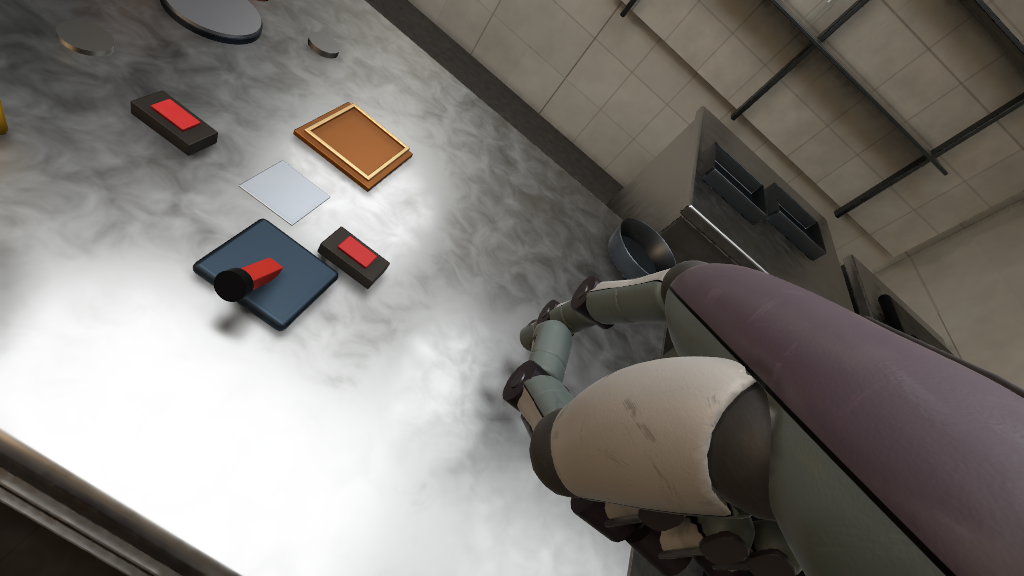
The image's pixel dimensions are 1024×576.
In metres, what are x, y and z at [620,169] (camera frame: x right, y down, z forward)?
(0.763, -0.833, 3.268)

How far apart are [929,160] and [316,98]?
2.843 metres

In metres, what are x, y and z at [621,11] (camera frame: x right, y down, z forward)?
(0.634, -1.601, 2.691)

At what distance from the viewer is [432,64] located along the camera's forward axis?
1.110m

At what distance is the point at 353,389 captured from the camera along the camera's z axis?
0.594 meters

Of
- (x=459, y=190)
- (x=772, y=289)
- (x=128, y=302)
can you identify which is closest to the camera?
(x=772, y=289)

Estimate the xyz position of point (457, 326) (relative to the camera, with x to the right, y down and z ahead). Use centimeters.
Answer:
(-8.6, 6.1, 73.7)

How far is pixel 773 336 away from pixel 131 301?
633 millimetres

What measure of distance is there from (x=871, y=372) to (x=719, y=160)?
2.040m

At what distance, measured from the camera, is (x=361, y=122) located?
852mm

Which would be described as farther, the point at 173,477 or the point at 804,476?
the point at 173,477

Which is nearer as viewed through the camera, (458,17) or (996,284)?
(996,284)

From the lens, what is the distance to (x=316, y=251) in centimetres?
67.0

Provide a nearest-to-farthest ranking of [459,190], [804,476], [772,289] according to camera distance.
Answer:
1. [804,476]
2. [772,289]
3. [459,190]

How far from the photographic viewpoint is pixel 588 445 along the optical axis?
0.320ft

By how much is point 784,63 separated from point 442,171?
246.7 centimetres

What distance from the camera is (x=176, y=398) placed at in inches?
19.18

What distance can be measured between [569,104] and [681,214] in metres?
1.861

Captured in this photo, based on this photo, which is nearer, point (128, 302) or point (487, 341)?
point (128, 302)

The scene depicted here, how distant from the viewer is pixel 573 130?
10.544ft

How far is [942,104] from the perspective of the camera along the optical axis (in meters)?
2.388

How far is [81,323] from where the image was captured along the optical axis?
47.7cm

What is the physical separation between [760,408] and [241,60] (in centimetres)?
95.8
